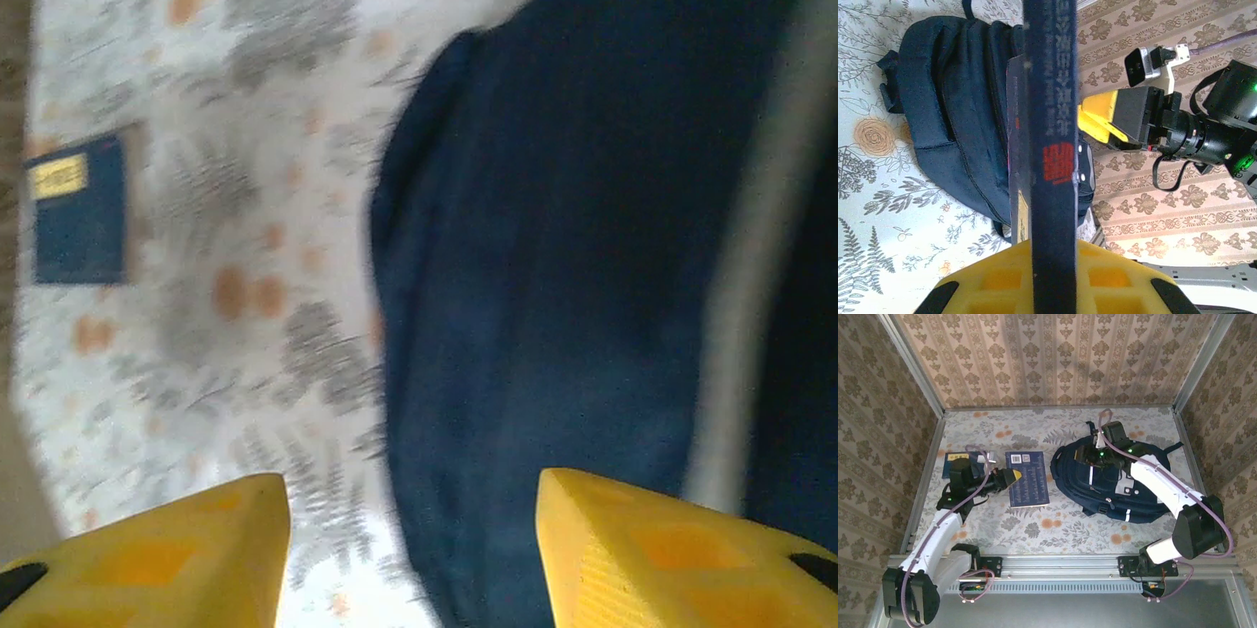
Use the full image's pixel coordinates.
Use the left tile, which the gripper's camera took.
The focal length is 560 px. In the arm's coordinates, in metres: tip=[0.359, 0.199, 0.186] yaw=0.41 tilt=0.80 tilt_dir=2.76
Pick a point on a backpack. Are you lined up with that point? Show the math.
Backpack: pixel (589, 228)
Going straight down, the gripper lands at: (542, 444)
Offset right in the picture ≈ 0.013 m
Offset up in the picture ≈ 0.052 m
Picture right, in the arm's axes = (cos(yaw), sin(yaw)) = (cos(0.41), sin(0.41)) = (0.917, 0.399)
Picture up, in the arm's axes = (-sin(yaw), cos(yaw)) = (-0.399, 0.917)
Move = offset right × picture right + offset up × picture up = 0.013 × (0.917, 0.399) + 0.052 × (-0.399, 0.917) = (-0.009, 0.053) m
Goal = tip + move = (0.359, 0.199) + (-0.009, 0.053) = (0.350, 0.252) m
Length of the move = √((-0.009)² + 0.053²) = 0.054 m
Lined up (within 0.02 m)? 0.054 ≥ 0.02, so no
